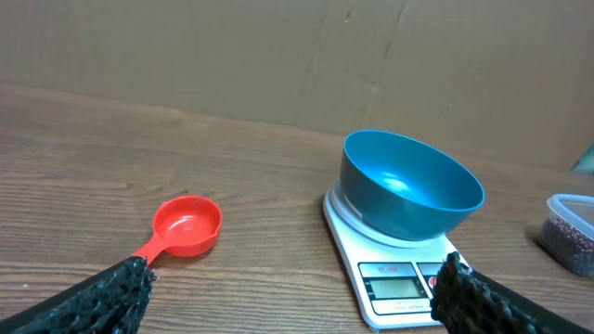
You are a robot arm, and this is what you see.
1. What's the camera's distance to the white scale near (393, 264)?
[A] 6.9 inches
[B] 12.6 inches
B
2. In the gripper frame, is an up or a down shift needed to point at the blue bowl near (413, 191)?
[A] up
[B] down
B
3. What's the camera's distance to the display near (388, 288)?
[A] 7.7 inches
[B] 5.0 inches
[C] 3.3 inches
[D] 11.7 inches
D
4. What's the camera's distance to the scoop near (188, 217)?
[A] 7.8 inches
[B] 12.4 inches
B
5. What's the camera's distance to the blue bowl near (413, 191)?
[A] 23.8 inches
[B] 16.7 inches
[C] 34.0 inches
B
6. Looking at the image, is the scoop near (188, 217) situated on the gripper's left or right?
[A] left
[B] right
A
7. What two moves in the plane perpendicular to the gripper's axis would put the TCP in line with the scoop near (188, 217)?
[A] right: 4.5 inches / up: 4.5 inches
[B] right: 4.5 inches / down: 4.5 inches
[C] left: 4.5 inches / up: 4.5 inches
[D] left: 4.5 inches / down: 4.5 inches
D
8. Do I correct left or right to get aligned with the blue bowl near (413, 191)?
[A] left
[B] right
B
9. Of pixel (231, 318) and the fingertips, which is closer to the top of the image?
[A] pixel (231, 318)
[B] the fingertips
B
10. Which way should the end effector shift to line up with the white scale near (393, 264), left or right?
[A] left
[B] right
B
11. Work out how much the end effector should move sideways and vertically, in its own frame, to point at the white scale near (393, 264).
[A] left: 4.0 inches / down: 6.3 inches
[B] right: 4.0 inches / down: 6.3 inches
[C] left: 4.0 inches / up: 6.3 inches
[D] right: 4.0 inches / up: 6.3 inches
B
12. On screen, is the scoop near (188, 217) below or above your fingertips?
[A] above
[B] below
A
